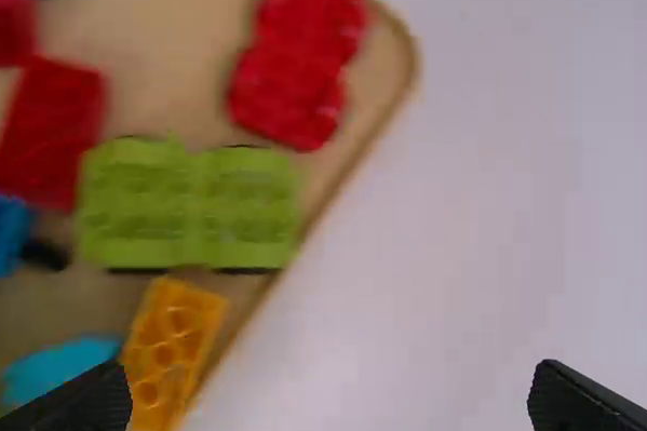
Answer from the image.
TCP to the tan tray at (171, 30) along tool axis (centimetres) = 17.5
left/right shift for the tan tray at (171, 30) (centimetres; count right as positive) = -8.6
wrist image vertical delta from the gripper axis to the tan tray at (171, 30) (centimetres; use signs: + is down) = -7.0
